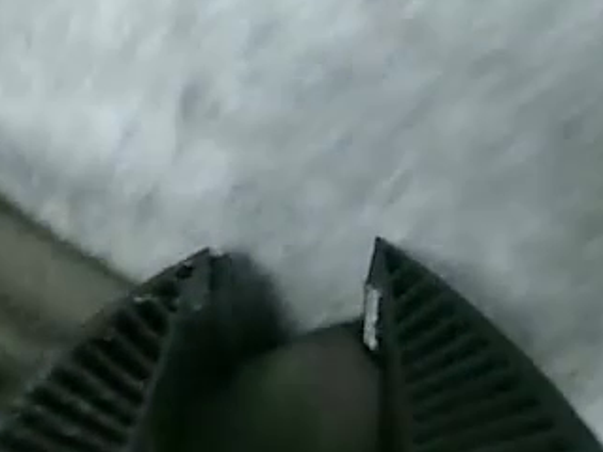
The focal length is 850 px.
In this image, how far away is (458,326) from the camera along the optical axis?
0.111 meters

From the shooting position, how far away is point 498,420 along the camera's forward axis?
0.097 m

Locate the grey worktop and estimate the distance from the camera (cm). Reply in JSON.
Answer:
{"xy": [537, 0], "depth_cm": 10.7}

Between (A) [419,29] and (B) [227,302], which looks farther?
(B) [227,302]

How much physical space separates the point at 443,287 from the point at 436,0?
0.038 m

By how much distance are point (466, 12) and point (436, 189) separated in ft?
0.087

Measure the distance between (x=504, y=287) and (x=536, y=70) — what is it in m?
0.035

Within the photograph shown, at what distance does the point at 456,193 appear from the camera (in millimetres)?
123

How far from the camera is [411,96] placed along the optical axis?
0.379 ft

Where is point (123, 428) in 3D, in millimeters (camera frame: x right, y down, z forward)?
(-20, 22, 97)

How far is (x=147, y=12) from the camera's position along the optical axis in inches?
4.37

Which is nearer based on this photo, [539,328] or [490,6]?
[490,6]

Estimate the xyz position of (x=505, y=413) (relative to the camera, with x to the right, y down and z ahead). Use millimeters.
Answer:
(23, 21, 99)

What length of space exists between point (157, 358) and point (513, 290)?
0.181 ft

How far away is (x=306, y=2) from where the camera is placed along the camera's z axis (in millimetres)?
109

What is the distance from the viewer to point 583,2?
0.352 ft

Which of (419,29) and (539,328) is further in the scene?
(539,328)

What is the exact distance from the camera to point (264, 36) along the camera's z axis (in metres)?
0.112
